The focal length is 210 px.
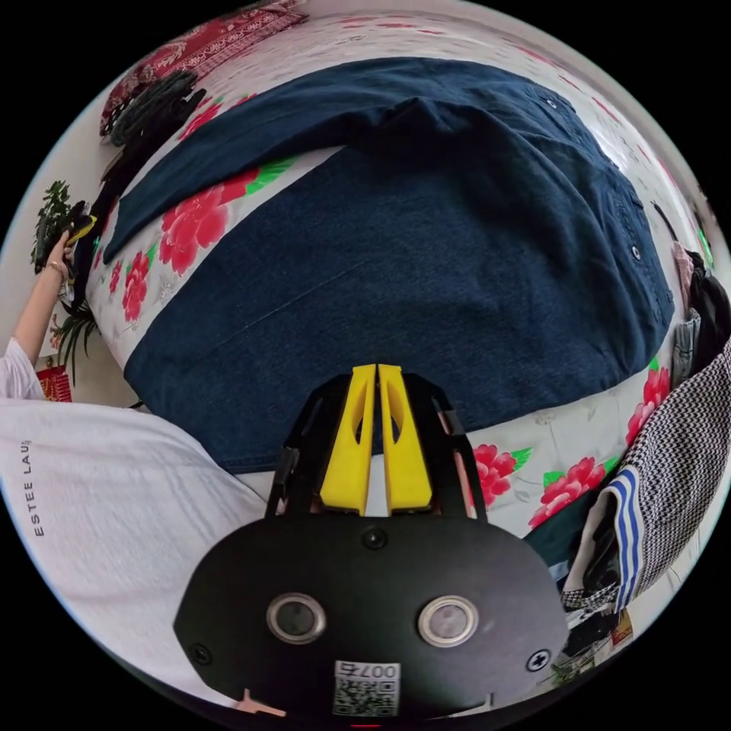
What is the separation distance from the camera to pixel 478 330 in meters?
0.197

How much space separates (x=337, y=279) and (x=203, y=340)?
0.671ft

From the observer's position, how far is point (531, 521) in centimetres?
22.8

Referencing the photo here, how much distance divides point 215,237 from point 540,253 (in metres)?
0.421

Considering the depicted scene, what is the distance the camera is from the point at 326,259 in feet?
0.680

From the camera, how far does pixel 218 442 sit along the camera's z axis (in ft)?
0.860

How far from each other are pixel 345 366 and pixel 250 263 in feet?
0.565

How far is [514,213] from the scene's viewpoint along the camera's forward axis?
15.7 centimetres

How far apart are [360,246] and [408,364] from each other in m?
0.133

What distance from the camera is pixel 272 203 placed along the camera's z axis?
199 mm

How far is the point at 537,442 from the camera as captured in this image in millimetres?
213

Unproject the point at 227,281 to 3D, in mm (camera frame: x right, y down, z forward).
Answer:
(-178, -118, 226)

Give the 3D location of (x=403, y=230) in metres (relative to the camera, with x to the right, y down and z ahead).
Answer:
(0.039, -0.148, 0.191)

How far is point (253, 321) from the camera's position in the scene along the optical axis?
0.748 ft

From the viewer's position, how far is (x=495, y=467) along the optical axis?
226 mm

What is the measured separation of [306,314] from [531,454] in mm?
324

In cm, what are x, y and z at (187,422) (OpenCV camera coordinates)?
(-29.0, 8.0, 27.0)

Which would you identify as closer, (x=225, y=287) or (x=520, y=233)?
(x=520, y=233)

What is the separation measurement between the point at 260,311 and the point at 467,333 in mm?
230
